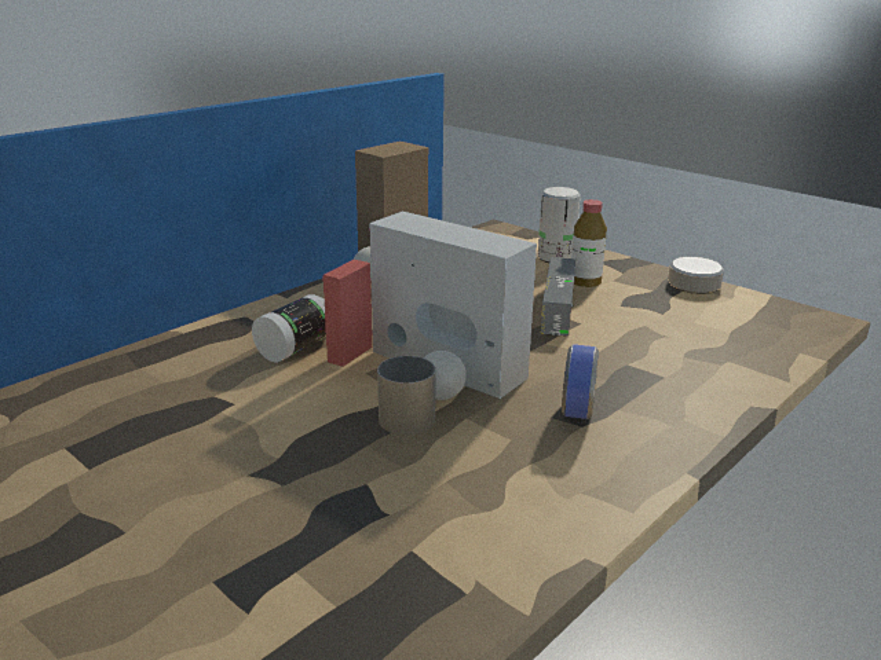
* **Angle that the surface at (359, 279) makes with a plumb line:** 0 degrees
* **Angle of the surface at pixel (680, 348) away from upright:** 90 degrees
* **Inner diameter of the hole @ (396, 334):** 33 millimetres
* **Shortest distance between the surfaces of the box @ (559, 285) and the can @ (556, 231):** 101 millimetres
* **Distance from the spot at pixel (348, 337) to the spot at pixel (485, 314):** 200 millimetres
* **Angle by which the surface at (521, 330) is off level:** 90 degrees
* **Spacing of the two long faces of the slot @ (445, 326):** 50 millimetres
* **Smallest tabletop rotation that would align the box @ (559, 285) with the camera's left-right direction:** 80 degrees
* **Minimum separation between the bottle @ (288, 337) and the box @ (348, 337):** 27 millimetres
